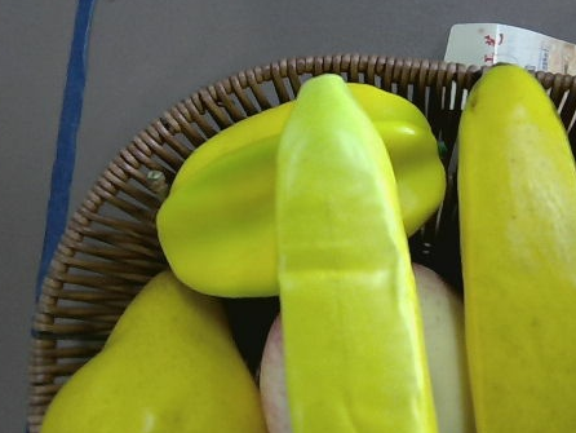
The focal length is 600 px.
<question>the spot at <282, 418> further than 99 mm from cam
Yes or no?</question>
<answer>yes</answer>
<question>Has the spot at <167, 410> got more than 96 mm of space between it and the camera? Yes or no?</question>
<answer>yes</answer>
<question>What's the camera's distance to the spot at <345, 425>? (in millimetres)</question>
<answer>137 mm</answer>
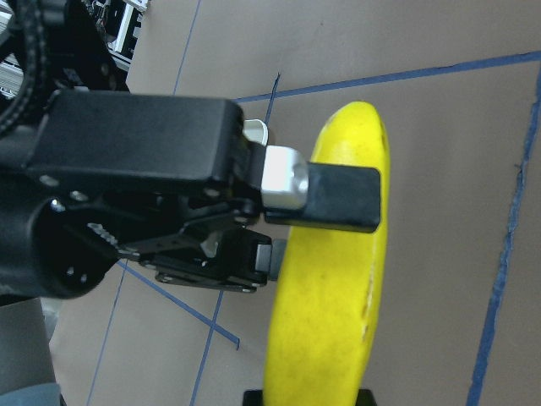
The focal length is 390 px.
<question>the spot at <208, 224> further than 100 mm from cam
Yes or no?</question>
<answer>yes</answer>
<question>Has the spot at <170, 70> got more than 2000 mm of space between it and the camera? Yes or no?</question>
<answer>no</answer>
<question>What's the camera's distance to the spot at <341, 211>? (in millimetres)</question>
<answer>128 mm</answer>
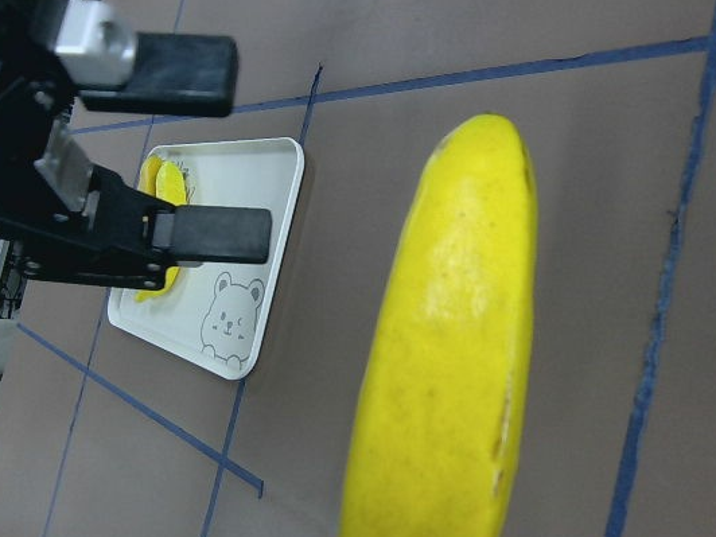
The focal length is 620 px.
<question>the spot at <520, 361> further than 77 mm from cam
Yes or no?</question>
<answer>yes</answer>
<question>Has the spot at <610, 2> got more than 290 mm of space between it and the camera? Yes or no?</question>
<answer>yes</answer>
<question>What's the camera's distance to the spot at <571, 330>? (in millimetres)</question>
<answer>412 mm</answer>
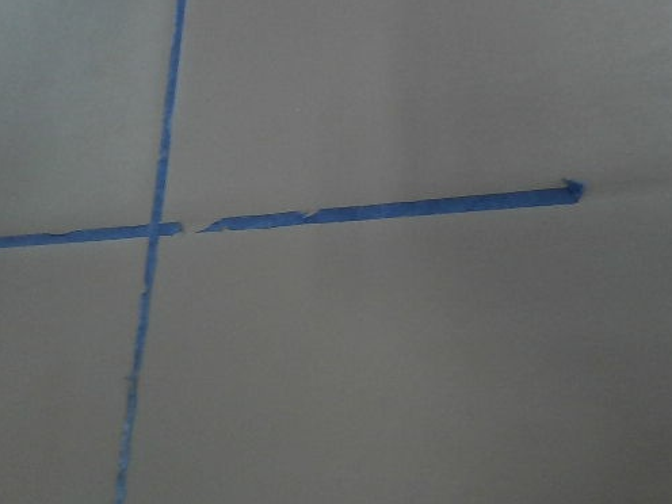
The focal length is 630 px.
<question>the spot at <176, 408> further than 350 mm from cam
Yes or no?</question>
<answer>yes</answer>
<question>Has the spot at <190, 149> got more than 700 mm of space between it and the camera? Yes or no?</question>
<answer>no</answer>
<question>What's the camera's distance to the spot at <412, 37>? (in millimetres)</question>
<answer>419 mm</answer>
